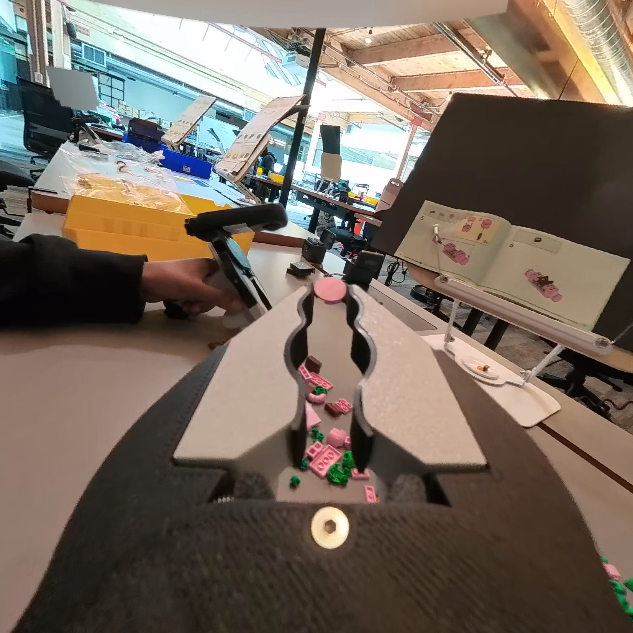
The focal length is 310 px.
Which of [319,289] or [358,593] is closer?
[358,593]

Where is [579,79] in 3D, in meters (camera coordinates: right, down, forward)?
(3.139, -2.826, 3.478)

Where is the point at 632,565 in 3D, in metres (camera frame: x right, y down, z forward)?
(0.271, 0.212, 0.251)

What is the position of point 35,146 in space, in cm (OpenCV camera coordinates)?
(-289.7, -177.4, 334.7)

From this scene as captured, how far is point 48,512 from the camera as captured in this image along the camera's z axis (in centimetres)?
19.2

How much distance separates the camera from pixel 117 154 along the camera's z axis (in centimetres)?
158.9

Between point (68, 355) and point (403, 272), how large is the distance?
11.611ft

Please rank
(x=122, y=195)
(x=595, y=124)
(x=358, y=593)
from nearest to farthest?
(x=358, y=593) < (x=595, y=124) < (x=122, y=195)

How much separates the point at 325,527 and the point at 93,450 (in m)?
0.249

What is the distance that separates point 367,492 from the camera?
9.83 inches

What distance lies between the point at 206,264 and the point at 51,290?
6.02 inches

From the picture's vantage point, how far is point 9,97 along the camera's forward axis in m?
4.611

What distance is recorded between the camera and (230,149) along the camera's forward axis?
1439 mm

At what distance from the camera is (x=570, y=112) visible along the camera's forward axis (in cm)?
40.0

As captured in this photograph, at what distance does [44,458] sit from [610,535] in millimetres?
471

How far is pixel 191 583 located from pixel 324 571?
1.9 cm

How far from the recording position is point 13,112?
4650mm

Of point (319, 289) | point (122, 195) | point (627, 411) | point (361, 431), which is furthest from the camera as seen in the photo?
point (627, 411)

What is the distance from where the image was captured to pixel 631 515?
302mm

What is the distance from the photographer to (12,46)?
465.8cm

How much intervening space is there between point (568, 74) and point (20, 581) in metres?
5.336

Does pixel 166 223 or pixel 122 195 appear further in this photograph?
pixel 122 195

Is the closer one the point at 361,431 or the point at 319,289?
the point at 361,431
